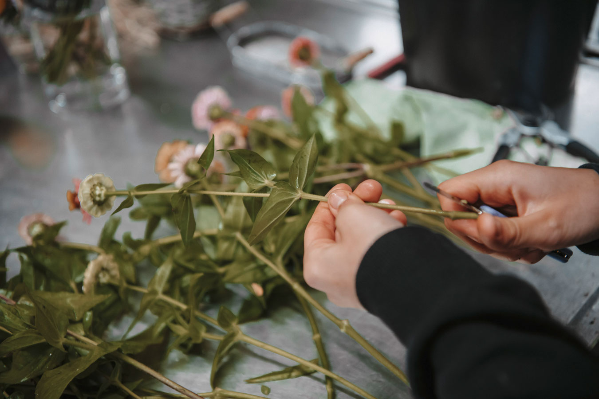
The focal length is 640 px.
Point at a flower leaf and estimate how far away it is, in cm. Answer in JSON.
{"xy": [284, 374], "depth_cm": 55.2}
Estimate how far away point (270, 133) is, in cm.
76.8
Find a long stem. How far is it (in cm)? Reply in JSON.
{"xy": [324, 310], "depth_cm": 57.6}
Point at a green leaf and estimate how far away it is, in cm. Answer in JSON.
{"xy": [72, 302], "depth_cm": 55.3}
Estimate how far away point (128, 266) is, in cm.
63.2
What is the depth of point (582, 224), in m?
0.480
